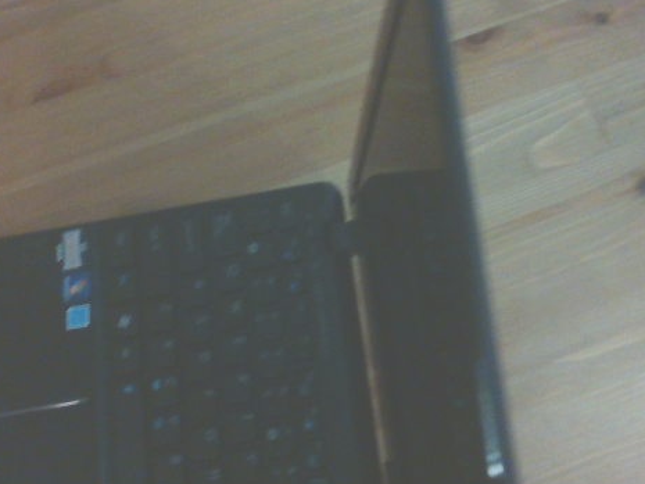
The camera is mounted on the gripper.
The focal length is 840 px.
Give me the depth of the laptop located at [273, 372]. Don't guess: give not visible if it isn't shown.
40.4 cm or so.
